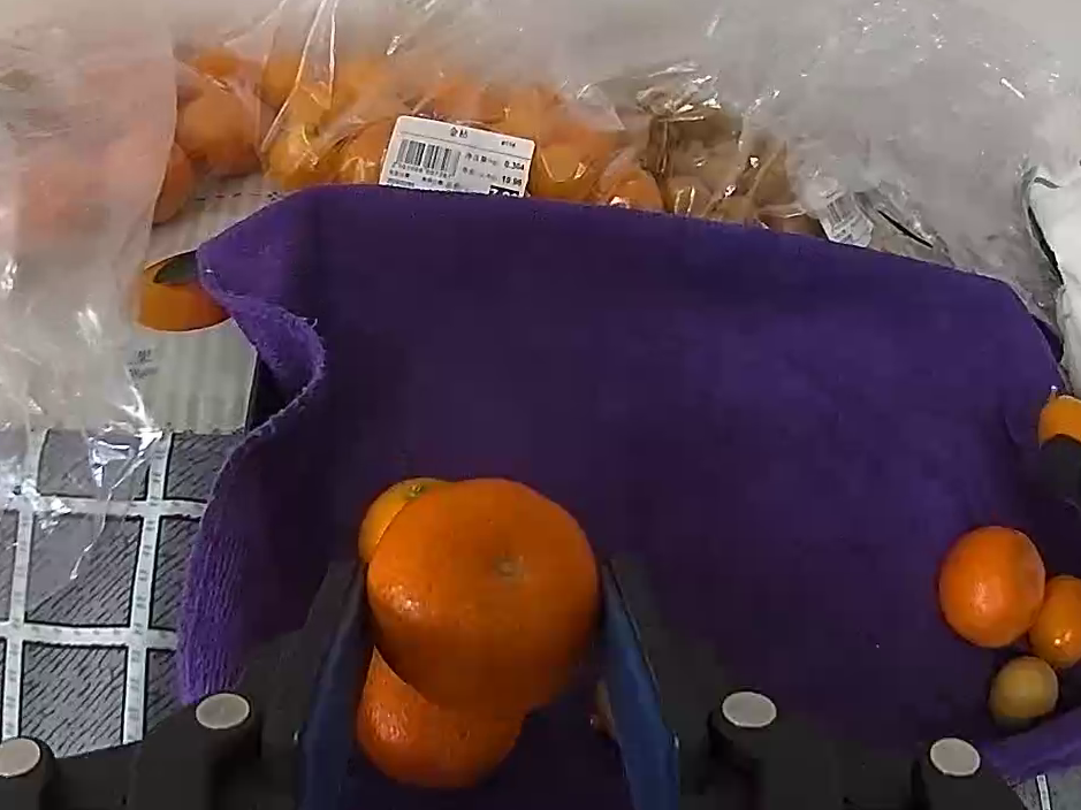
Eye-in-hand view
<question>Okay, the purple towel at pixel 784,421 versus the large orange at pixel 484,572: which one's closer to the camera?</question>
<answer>the large orange</answer>
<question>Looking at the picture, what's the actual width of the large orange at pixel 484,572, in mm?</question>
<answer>36 mm</answer>
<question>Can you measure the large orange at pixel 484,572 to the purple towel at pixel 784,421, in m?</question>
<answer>0.179 m</answer>
